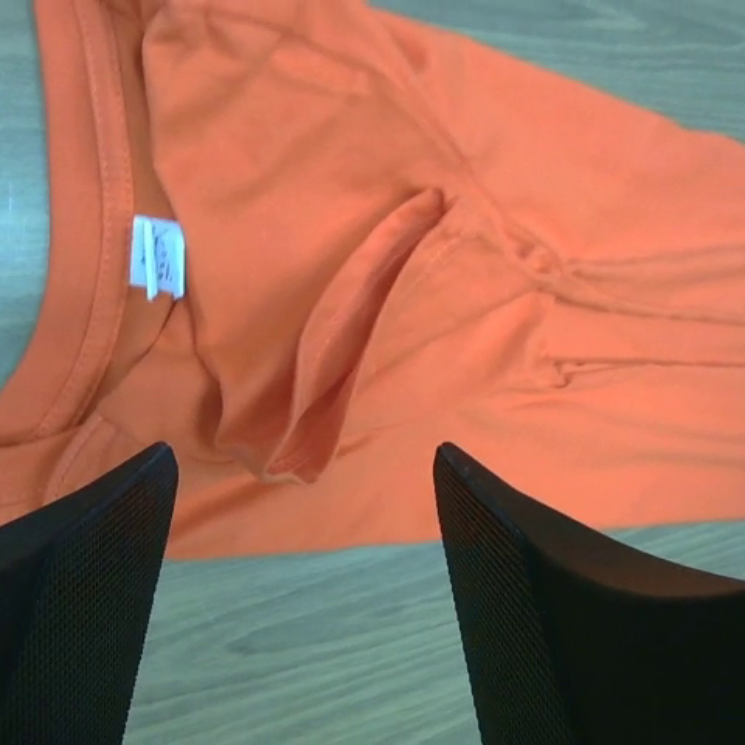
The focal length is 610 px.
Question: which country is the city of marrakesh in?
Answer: marrakesh is in morocco.

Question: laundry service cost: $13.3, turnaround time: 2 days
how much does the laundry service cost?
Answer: the laundry service costs $13.3.

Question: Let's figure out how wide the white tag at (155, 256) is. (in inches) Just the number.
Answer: 0.8

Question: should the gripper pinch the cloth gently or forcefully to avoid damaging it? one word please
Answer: gently

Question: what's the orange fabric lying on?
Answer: a wood-grain surface

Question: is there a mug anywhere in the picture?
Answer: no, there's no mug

